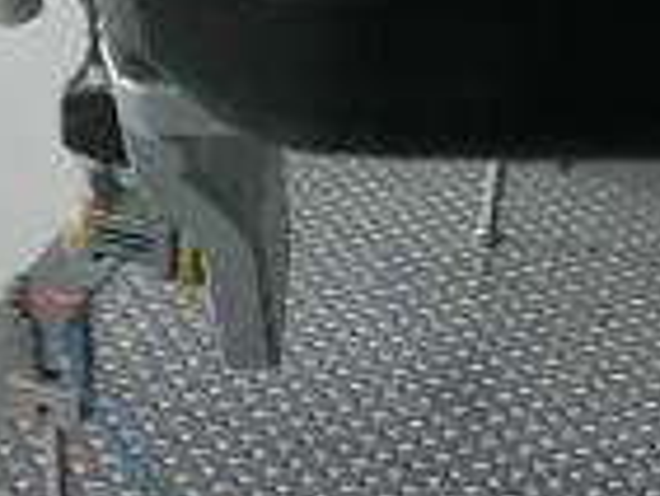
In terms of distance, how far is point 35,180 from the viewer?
182.2 centimetres

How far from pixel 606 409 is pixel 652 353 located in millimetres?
64

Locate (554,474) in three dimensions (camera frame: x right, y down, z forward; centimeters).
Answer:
(11.6, 11.8, 73.0)

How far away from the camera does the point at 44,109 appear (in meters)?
1.759

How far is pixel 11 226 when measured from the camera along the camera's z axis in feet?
6.153

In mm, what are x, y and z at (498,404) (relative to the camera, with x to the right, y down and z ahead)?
(92, 86, 776)

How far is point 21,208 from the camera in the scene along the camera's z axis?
185.4 cm

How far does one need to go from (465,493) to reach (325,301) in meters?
0.175

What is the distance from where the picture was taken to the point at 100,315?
82.4 centimetres

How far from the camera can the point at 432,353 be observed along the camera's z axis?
81.0cm

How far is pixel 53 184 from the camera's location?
1820 millimetres

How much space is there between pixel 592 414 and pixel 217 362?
0.209 meters

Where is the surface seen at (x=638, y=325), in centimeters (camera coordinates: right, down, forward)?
(18.5, 4.6, 84.3)

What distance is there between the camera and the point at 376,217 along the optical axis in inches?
36.46

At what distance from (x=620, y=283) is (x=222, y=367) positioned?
261 millimetres

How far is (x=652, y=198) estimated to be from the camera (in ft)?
3.164
